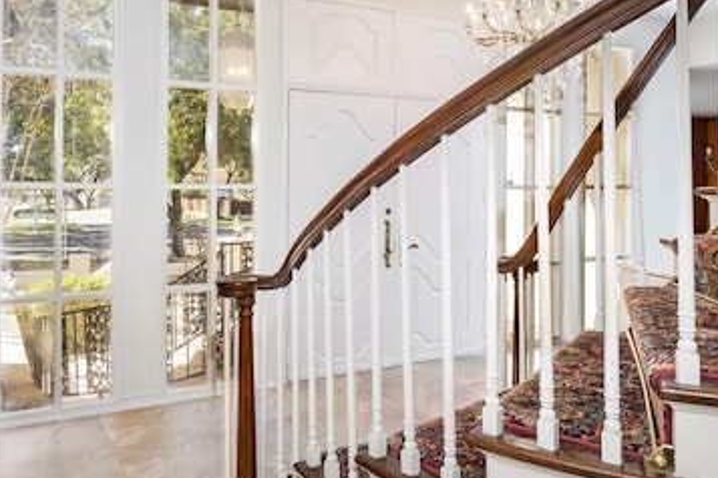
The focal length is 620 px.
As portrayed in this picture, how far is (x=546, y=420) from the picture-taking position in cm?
130

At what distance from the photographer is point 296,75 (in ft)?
13.0

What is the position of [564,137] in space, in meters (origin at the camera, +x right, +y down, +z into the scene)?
(1.71, -0.87, 5.23)

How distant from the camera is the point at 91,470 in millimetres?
2812

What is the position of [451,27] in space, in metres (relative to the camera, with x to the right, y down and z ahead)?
(0.69, -1.61, 4.57)

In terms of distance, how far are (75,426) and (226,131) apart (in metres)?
1.85

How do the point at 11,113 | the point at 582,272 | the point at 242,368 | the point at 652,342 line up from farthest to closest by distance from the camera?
the point at 582,272
the point at 11,113
the point at 242,368
the point at 652,342

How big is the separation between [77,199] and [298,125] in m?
1.44

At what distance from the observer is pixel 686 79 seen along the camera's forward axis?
1086mm

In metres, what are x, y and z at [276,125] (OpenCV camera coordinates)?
(-0.54, -0.74, 3.93)

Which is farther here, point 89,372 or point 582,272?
point 582,272

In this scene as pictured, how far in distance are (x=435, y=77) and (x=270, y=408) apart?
102 inches

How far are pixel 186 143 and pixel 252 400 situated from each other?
2.13 metres

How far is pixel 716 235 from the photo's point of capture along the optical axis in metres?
1.81

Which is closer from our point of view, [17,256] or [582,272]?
[17,256]

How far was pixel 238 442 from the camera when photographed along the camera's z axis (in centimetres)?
197

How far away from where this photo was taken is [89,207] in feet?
11.2

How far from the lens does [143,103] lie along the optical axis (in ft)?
11.4

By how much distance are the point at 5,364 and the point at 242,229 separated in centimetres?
148

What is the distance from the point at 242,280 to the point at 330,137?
2382 millimetres

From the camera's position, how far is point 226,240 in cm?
385

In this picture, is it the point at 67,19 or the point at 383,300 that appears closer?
the point at 67,19

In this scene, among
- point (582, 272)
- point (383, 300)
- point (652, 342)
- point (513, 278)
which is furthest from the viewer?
point (582, 272)
